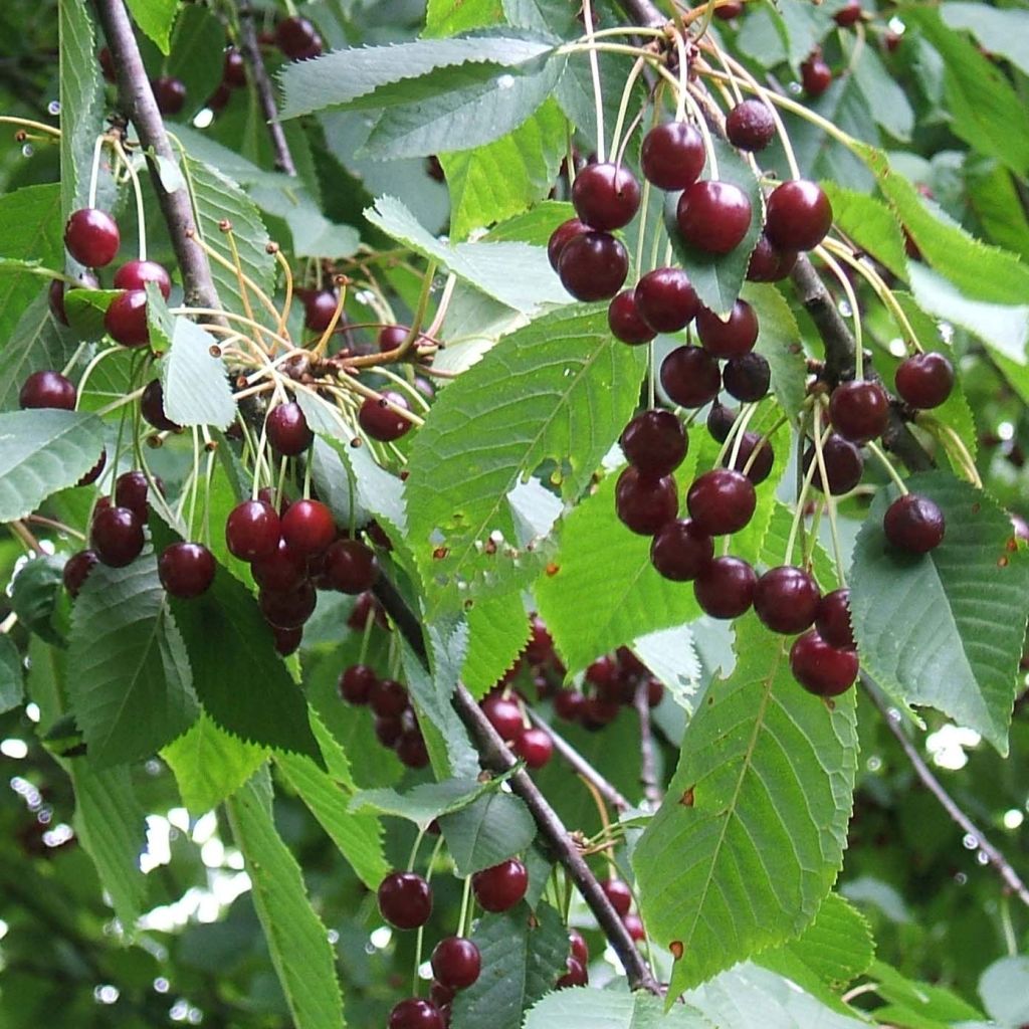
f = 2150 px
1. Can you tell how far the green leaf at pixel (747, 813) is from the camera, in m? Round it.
0.54
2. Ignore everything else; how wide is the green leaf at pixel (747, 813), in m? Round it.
0.04
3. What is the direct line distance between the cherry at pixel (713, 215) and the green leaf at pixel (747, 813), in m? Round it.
0.16
